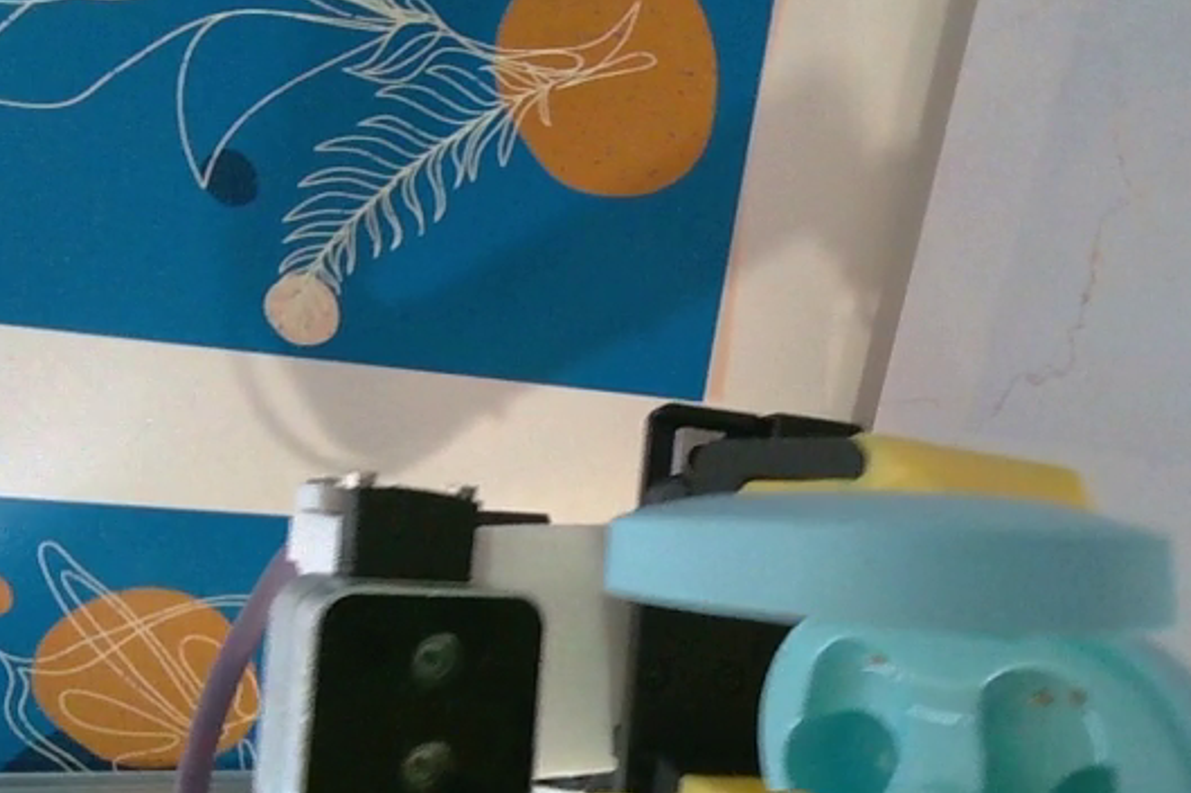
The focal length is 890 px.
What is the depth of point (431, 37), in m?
0.586
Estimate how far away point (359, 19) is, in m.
0.573
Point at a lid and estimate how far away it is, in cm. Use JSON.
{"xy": [980, 564], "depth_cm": 6.6}
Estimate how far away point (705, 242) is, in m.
0.680
